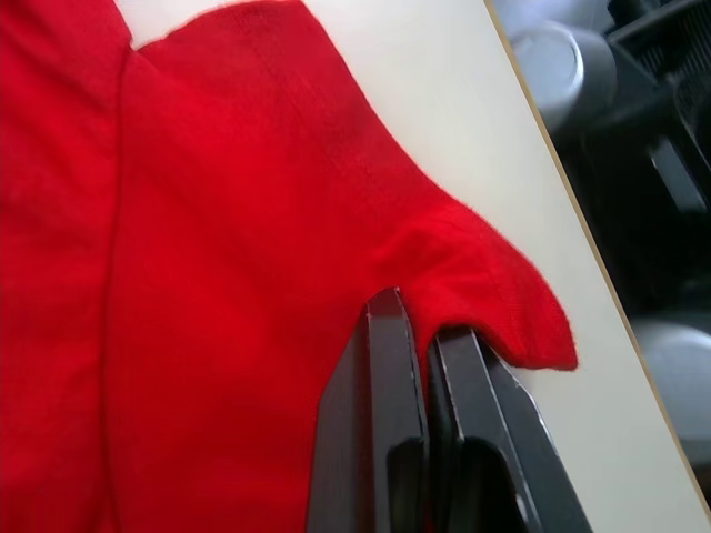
Relative to the camera, is the point at [87, 283] nearer than the point at [697, 356]?
a) Yes b) No
Answer: a)
If you stretched a string from the point at [602, 92] straight to the point at [353, 275], how long would it be?
a) 11.9 inches b) 24.9 inches
Answer: a)
is the point at [201, 168] closer than 2.4 inches to the camera
a) No b) Yes
Answer: a)
At what distance from the camera does the point at [337, 428] appear?
a) 1.1 inches b) 5.1 inches c) 2.4 inches d) 11.2 inches
Answer: c)
